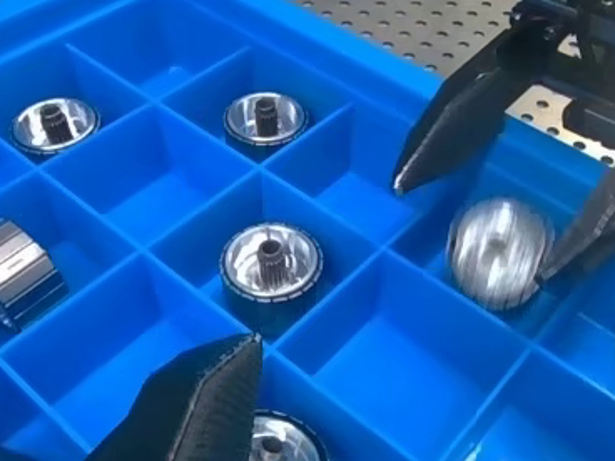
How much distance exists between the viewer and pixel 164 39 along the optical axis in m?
0.321

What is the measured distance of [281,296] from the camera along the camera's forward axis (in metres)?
0.219

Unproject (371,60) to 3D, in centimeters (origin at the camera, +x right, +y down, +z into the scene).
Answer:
(2.5, -6.4, 25.5)

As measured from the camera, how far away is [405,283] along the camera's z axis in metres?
0.216

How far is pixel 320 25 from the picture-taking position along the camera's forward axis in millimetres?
272

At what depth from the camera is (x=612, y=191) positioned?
0.571 ft

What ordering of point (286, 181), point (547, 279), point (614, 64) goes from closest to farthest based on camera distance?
point (547, 279) < point (614, 64) < point (286, 181)

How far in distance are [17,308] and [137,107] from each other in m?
0.096

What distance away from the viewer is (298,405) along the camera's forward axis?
0.194 m

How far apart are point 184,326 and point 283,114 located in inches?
4.06

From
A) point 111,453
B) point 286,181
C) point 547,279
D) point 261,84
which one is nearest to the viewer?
point 111,453

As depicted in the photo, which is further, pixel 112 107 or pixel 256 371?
pixel 112 107

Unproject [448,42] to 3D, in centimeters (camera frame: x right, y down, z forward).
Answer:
(8.3, -10.9, 38.9)

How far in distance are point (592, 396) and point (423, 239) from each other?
0.280 ft

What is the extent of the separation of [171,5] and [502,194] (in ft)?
0.573

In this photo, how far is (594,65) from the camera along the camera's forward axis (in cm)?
21.3

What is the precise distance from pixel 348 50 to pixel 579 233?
125 mm

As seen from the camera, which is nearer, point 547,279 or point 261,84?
point 547,279

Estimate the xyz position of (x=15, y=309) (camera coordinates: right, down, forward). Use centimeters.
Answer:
(-9.5, 2.7, 22.3)

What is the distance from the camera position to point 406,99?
247 mm

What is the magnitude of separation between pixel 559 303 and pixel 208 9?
0.194 meters

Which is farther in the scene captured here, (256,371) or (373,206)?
(373,206)

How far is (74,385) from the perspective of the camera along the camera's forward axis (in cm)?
21.4
